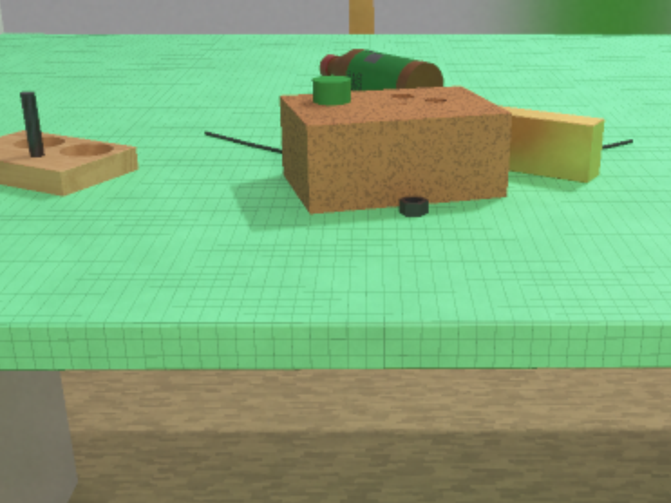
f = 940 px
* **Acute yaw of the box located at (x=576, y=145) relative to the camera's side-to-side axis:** 34 deg
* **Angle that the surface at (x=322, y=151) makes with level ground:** 90 deg
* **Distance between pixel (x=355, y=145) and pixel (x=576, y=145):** 19.4 centimetres
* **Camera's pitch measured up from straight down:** 69 deg
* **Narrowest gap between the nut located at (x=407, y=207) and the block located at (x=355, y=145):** 0.7 centimetres
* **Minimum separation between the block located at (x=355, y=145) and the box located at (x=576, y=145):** 0.7 centimetres
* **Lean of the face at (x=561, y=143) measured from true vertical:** 0 deg
